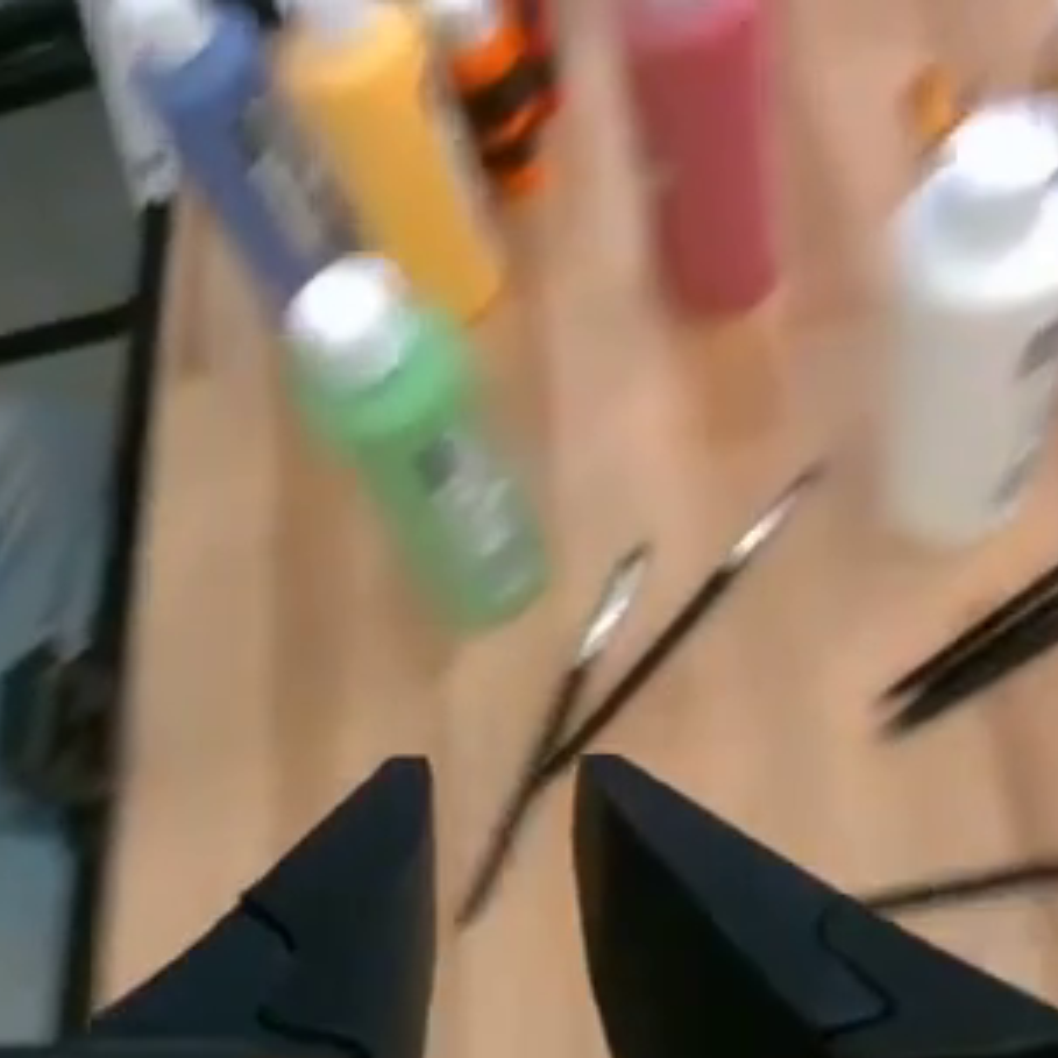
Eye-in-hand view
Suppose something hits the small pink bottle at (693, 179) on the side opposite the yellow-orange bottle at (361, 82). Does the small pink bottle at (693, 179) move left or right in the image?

left

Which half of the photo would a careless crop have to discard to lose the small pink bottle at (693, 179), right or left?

right

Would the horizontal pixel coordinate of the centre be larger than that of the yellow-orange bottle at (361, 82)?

yes

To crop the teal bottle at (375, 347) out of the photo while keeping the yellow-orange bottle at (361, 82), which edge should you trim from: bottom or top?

bottom

